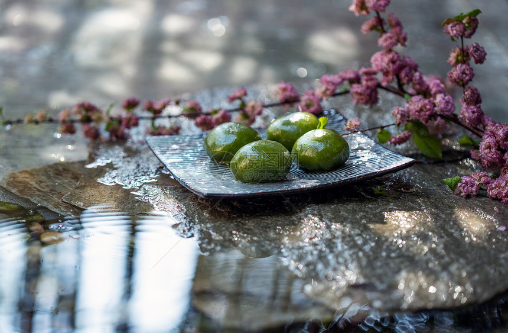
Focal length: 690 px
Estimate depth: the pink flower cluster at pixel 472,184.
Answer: About 63.5 cm.
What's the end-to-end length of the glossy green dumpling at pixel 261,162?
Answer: About 5.5 cm.
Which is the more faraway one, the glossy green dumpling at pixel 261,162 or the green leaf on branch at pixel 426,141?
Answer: The green leaf on branch.
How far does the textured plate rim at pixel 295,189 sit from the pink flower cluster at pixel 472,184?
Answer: About 17.2 cm.
